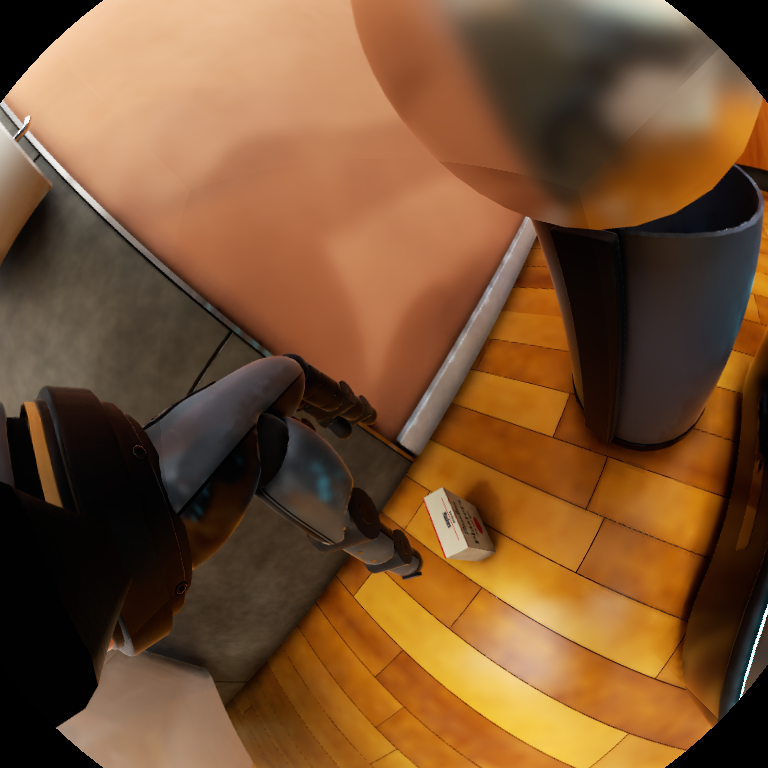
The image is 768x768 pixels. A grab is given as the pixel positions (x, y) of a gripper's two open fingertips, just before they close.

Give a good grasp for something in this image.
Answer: [[453, 565], [456, 488]]

